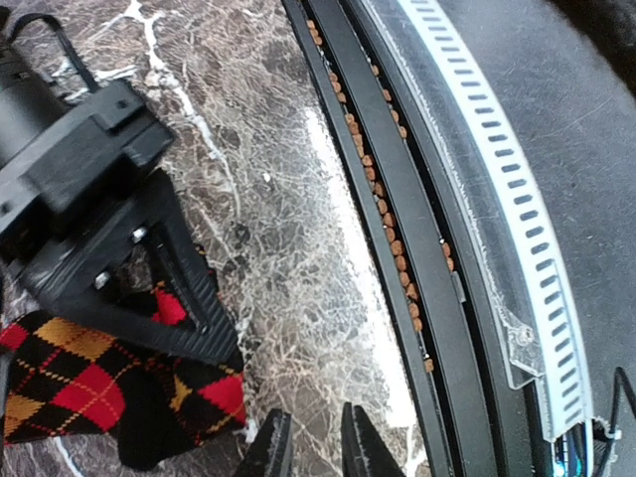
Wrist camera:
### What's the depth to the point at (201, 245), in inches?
6.4in

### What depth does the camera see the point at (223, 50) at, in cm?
19.4cm

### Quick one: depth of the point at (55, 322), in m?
0.138m

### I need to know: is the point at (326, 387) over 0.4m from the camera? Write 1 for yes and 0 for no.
0

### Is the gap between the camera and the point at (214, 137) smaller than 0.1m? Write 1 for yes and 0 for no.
0

